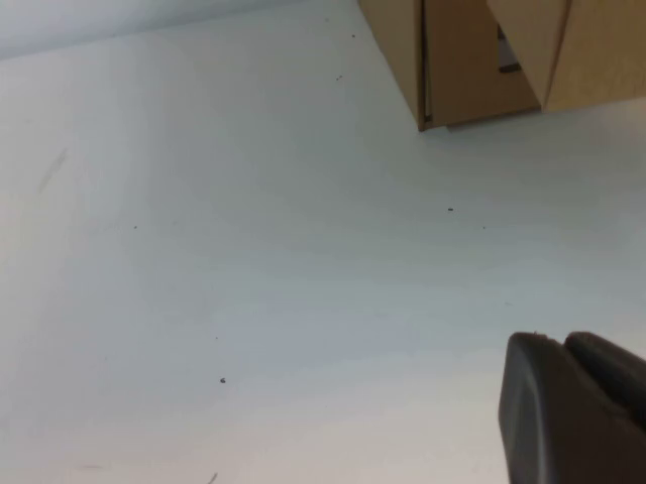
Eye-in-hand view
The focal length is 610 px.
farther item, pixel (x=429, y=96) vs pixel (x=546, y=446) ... Pixel (x=429, y=96).
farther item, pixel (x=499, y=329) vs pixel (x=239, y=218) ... Pixel (x=239, y=218).
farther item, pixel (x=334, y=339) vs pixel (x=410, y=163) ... Pixel (x=410, y=163).
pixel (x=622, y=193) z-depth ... 32.1cm.
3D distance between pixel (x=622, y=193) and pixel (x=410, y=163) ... 11.5cm.
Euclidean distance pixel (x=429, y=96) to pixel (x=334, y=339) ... 18.3cm.
